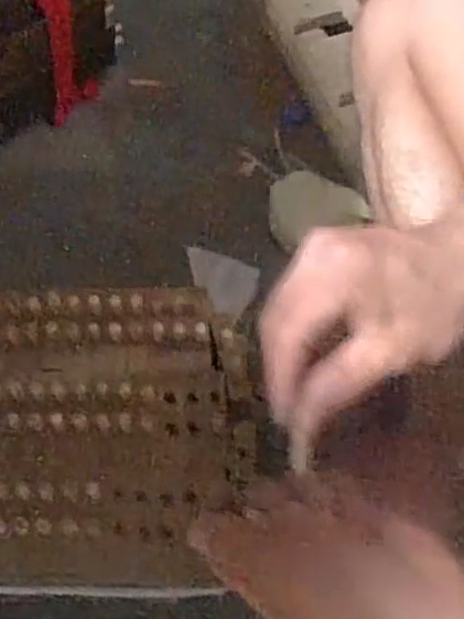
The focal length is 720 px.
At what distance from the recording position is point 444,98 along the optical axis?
1.626 ft

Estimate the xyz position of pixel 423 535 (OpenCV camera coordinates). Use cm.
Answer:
(8.6, 10.3, 38.1)

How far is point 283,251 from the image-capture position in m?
0.77

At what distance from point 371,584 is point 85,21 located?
68.1cm

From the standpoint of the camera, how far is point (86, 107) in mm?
838

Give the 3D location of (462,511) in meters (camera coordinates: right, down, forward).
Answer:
(0.144, 0.125, 0.525)

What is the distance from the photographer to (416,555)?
371 millimetres

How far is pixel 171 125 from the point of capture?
863 mm

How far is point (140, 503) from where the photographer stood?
47.6cm

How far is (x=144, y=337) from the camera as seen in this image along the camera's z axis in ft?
1.69

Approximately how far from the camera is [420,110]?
507mm

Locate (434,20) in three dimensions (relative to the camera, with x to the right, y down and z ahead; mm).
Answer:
(134, -197, 491)

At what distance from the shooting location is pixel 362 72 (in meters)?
0.54
